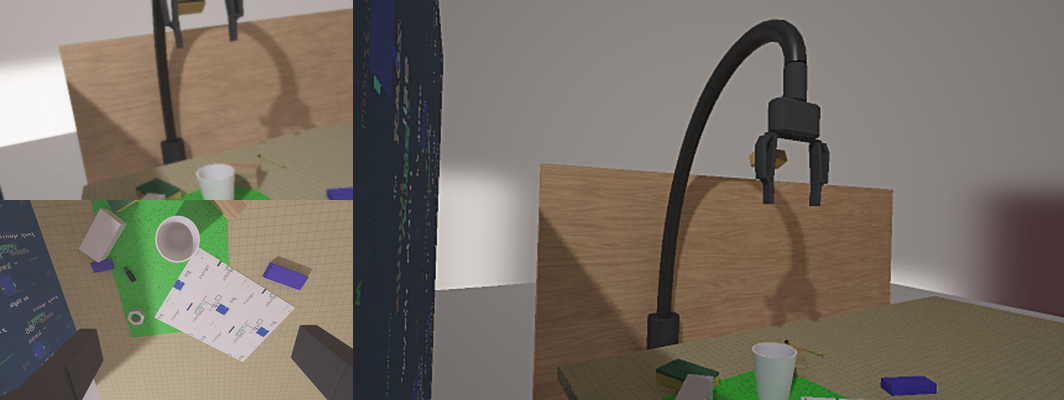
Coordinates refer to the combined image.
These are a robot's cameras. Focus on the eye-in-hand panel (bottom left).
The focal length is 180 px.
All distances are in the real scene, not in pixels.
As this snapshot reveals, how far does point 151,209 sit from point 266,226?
24.5cm

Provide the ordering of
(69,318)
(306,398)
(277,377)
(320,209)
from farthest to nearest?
(69,318), (306,398), (277,377), (320,209)

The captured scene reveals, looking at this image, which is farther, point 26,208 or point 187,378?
point 26,208

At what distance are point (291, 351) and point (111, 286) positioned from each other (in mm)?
530

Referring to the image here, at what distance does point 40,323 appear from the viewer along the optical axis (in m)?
0.638

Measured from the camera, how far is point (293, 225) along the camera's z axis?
0.380 metres

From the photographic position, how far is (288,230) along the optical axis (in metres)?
0.385

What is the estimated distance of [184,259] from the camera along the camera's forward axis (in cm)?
33.1

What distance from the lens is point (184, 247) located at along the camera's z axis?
38.6 cm

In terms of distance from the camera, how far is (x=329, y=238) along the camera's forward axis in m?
0.390

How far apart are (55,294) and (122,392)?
46.6 cm

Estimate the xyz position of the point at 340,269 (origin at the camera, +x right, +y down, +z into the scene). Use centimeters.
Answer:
(38.3, -7.1, 41.7)

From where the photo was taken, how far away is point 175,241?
39.2cm

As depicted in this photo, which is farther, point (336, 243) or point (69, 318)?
point (69, 318)

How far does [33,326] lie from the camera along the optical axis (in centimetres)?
60.9

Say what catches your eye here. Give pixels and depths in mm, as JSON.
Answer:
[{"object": "plug", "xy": [129, 274], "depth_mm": 416}, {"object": "block", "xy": [102, 235], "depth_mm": 350}, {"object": "nut", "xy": [134, 319], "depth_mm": 467}, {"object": "cup", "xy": [177, 239], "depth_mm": 390}]

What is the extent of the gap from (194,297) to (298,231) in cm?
26.7

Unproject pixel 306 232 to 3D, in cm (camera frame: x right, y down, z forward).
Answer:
(28.0, -14.6, 38.6)
